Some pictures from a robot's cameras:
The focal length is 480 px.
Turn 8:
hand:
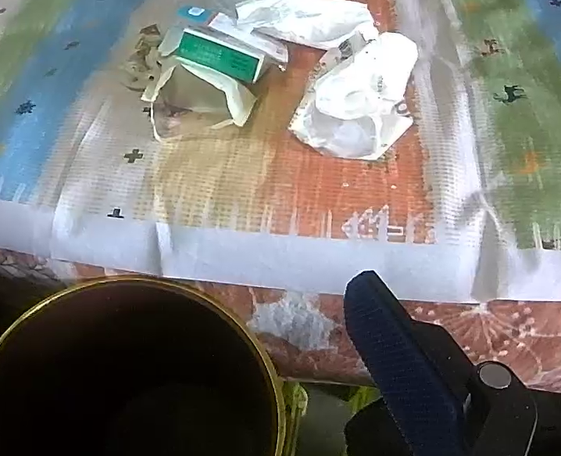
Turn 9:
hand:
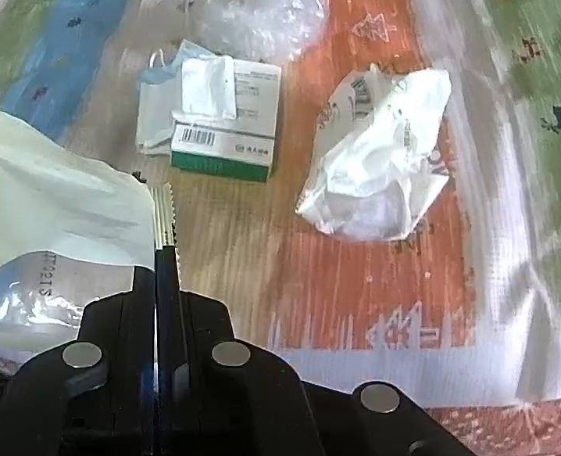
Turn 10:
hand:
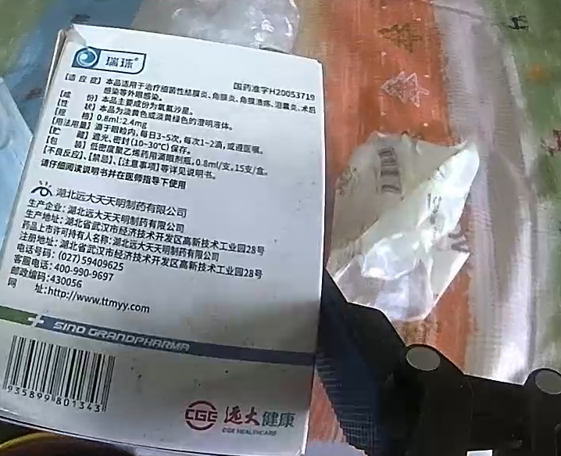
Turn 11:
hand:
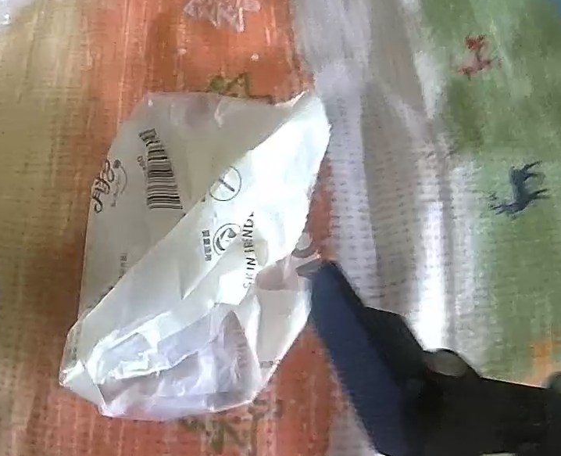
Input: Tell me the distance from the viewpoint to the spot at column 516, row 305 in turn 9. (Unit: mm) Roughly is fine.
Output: 276 mm.
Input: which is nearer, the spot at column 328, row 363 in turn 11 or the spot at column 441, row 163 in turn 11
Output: The spot at column 328, row 363 in turn 11.
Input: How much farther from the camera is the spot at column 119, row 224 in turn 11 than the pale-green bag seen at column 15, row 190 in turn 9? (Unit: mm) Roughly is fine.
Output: 69 mm.
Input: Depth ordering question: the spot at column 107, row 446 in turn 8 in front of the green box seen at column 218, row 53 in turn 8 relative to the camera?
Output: No.
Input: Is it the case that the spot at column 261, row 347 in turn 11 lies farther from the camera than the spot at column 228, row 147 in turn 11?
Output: Yes.
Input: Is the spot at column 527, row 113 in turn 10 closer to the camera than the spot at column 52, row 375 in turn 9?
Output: No.
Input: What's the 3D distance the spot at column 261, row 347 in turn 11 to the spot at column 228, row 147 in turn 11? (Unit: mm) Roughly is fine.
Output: 76 mm.
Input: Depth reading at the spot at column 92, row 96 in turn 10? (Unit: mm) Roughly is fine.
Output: 103 mm.
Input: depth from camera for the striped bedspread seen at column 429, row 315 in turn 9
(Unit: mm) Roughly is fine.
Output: 281 mm.
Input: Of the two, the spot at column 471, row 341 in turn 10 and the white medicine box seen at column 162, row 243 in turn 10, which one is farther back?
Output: The spot at column 471, row 341 in turn 10.
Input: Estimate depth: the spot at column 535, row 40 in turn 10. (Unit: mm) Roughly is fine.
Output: 434 mm.
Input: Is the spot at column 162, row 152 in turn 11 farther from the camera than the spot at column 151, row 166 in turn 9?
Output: No.
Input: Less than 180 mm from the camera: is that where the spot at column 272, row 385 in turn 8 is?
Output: No.
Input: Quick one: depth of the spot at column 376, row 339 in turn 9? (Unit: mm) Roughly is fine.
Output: 281 mm.
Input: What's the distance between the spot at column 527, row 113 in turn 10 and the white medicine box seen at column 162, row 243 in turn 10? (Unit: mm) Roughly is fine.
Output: 393 mm.
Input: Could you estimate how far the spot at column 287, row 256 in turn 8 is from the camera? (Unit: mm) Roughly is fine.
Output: 345 mm.
